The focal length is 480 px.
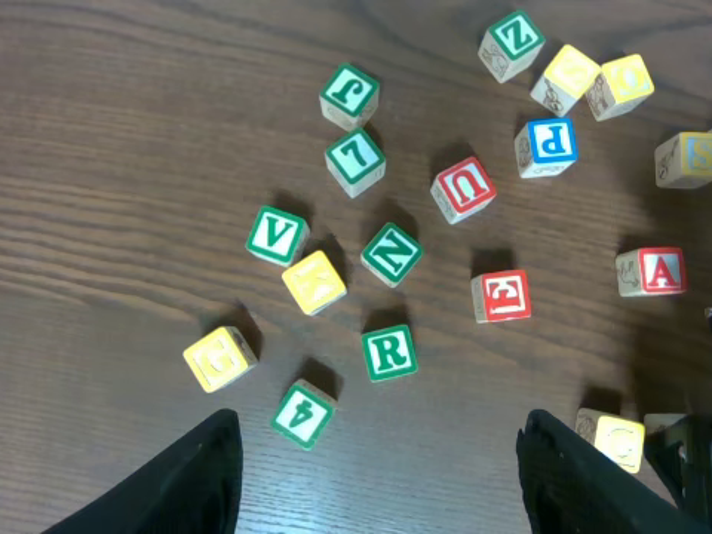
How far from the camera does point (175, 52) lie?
357mm

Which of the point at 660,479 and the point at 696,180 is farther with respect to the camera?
the point at 696,180

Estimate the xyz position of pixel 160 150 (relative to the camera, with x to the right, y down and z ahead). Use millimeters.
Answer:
(-138, -83, 347)

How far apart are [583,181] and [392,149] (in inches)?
5.49

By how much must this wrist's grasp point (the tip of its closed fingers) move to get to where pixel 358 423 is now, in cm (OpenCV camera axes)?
(-0.1, 7.0, 22.4)

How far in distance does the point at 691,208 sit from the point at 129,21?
0.43 metres

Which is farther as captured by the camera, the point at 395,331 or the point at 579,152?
the point at 579,152

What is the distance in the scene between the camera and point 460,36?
1.166ft

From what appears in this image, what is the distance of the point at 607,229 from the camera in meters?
0.33

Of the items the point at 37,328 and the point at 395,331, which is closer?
the point at 395,331

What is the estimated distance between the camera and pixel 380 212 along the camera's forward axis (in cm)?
33.8

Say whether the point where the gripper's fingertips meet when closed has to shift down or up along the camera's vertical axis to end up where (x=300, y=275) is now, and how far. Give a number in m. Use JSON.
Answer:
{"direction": "up", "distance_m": 0.029}

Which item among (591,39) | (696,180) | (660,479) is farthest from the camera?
(591,39)

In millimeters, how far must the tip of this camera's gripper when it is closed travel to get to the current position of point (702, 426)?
217

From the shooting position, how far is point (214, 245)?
337mm

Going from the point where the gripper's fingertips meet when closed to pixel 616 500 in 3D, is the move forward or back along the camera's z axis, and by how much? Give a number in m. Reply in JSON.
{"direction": "back", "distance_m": 0.035}

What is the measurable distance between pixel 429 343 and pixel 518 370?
0.06 metres

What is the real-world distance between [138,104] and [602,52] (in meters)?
0.34

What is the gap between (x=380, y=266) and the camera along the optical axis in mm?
302

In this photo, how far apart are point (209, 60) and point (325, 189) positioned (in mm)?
130

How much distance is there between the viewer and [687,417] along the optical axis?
245mm

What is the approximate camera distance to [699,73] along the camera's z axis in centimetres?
34.8

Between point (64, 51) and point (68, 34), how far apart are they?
0.043 feet

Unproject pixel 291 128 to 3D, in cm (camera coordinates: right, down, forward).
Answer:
(-4.6, -9.9, 34.8)

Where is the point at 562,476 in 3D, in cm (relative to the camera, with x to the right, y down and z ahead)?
(3.2, 3.2, 7.3)

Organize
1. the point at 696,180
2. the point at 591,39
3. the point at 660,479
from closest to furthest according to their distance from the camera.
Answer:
the point at 660,479, the point at 696,180, the point at 591,39

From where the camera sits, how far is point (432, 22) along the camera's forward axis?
35.7 cm
